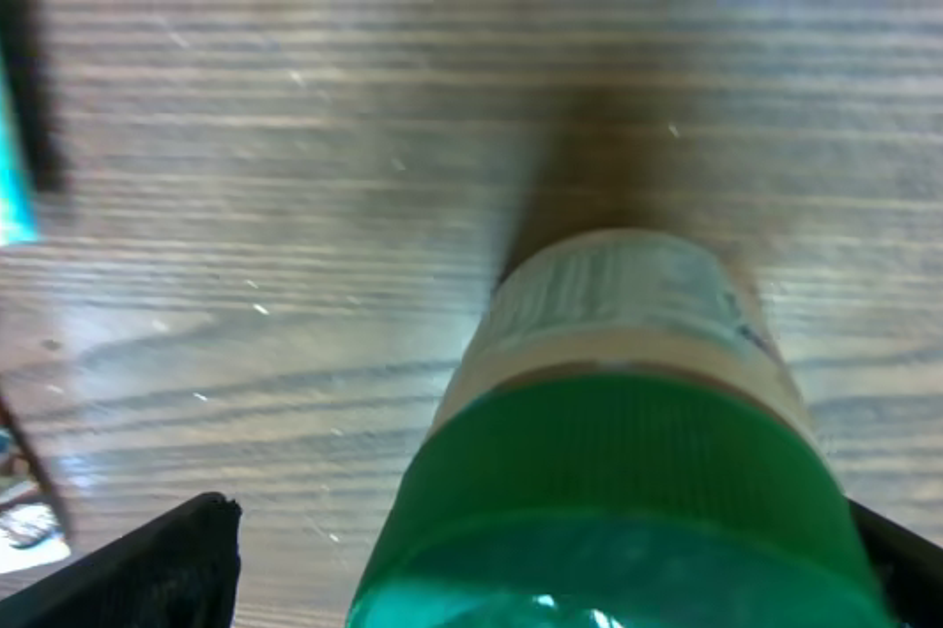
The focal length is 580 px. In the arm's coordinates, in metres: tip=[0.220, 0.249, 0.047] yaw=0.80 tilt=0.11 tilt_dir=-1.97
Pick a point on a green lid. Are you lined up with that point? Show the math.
Green lid: pixel (627, 505)
Going straight down, the gripper lands at: (565, 357)
Offset right in the image ≈ 0.012 m
Offset up in the image ≈ 0.031 m (as if seen from straight overhead; perspective puts the point's pixel below the landing spot)
Image right, in the arm's axes = (cos(yaw), sin(yaw)) = (cos(0.80), sin(0.80)) = (0.697, 0.717)
Image up, in the arm's axes = (-sin(yaw), cos(yaw)) = (-0.717, 0.697)
Move = offset right * image right + offset up * image up = 0.012 * (0.697, 0.717) + 0.031 * (-0.717, 0.697) = (-0.014, 0.030) m
Target = tip + move = (0.220, 0.249) + (-0.014, 0.030) = (0.206, 0.279) m
Distance to move = sqrt((-0.014)^2 + 0.030^2) = 0.033 m
Lined up (within 0.02 m)? 0.033 >= 0.02, so no
